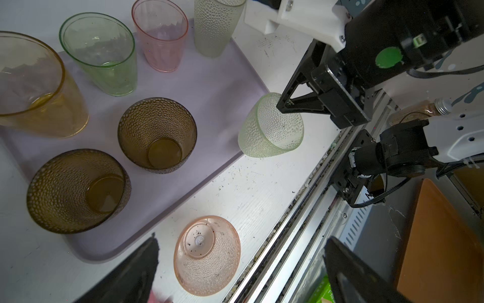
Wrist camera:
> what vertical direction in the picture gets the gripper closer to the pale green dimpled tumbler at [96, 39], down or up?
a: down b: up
b
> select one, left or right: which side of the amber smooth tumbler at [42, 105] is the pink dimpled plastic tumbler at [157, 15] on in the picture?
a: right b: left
a
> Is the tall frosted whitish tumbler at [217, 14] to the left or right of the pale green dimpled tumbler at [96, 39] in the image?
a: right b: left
a
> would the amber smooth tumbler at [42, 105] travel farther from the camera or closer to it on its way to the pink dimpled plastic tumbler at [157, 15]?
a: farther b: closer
a
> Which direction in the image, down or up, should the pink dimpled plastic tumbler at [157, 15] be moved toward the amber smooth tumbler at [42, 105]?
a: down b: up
a
